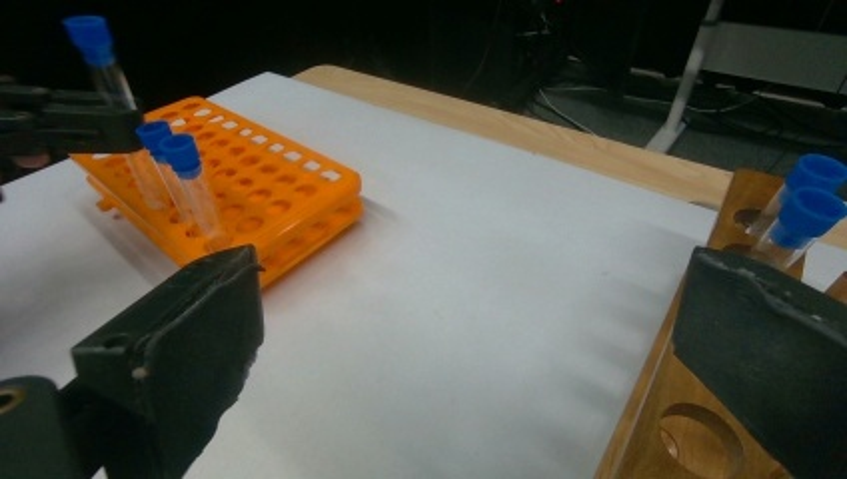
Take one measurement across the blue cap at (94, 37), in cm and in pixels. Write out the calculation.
Real size: about 1.4 cm
Edges: (77, 46), (109, 30)
Size in the image = sqrt((109 - 77)^2 + (46 - 30)^2) = 36 px
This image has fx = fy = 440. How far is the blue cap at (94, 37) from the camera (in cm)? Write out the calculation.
Distance = focal length * real size / size in the image = 440 * 1.4 / 36 = 17.1 cm
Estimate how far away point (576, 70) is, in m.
1.997
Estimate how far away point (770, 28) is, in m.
1.253
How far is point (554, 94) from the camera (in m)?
1.885
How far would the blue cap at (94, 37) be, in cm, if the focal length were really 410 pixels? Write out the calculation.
Distance = focal length * real size / size in the image = 410 * 1.4 / 36 = 15.9 cm
